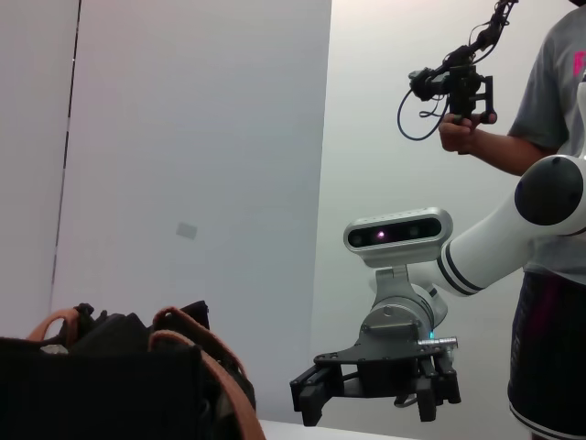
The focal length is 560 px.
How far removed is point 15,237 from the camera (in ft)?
2.538

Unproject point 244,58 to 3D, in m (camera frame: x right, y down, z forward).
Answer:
(-0.067, -0.259, 0.881)

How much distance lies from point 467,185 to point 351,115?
53.3 centimetres

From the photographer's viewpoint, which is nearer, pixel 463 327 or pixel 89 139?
pixel 89 139

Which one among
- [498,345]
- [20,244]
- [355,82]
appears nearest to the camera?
[20,244]

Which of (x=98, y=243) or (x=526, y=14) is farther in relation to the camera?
(x=526, y=14)

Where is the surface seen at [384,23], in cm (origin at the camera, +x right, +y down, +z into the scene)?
(39.3, -80.5, 226.9)

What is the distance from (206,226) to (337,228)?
1362 millimetres

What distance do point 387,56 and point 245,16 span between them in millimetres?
1487

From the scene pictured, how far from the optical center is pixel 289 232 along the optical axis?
86.9 cm

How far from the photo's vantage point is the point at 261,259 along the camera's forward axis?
867 millimetres

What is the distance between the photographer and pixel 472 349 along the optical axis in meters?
1.879

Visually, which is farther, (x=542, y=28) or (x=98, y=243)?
(x=542, y=28)

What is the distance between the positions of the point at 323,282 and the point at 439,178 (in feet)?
2.013

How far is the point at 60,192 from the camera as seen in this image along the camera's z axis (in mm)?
866

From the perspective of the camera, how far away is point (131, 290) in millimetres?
863

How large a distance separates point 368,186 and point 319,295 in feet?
1.546

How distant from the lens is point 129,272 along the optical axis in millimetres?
864

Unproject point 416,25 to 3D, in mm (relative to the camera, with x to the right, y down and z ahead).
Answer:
(522, -797, 2268)

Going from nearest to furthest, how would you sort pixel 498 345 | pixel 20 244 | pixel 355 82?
pixel 20 244 < pixel 498 345 < pixel 355 82

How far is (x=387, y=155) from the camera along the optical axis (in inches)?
86.96

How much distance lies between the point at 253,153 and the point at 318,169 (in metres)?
0.105

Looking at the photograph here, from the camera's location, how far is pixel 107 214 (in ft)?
2.851
